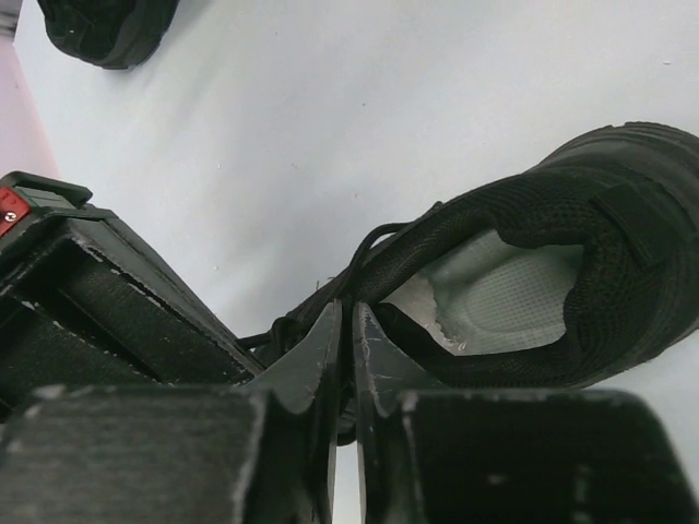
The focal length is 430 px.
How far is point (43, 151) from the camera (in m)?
0.620
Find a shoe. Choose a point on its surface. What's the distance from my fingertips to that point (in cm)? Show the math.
Where the fingertips would meet: pixel (347, 316), depth ~ 14.9 cm
Shoe: pixel (107, 33), depth ~ 37.1 cm
Forward = object depth - fingertip depth = 37.1 - 14.9 = 22.2 cm
Right of the fingertips ~ -21.4 cm
Down from the fingertips ~ -22.2 cm
Straight-line distance = sqrt(forward**2 + right**2 + down**2) = sqrt(22.2**2 + (-21.4)**2 + (-22.2)**2) = 38.0 cm
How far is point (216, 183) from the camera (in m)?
0.373
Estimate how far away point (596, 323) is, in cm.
9.9
